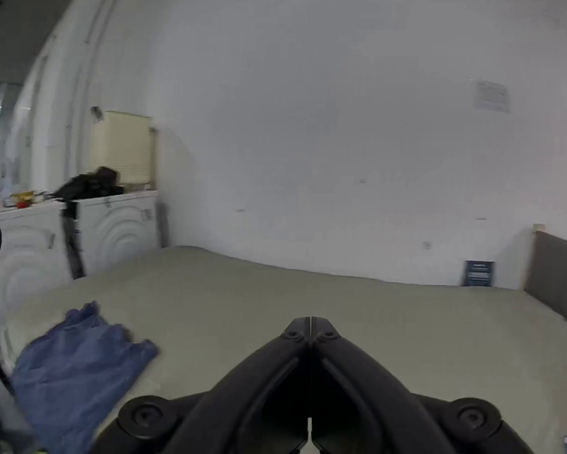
1. pixel (x=479, y=165) further than 40 centimetres from cam
Return JSON.
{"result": true}
2. How far does the camera sit from pixel (x=161, y=66) in centimeters? Return JSON.
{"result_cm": 143}
3. Would you say pixel (x=347, y=324) is behind pixel (x=405, y=346), depth-wise, from the camera's view? Return JSON.
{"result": true}
4. What is the depth value of pixel (x=153, y=112) in centimeters? Return JSON.
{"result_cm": 152}
5. What's the depth to pixel (x=172, y=89) in centimeters? Return JSON.
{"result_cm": 141}
6. For this image, determine the depth of pixel (x=252, y=224). In centimeters, please. Return JSON.
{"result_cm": 132}
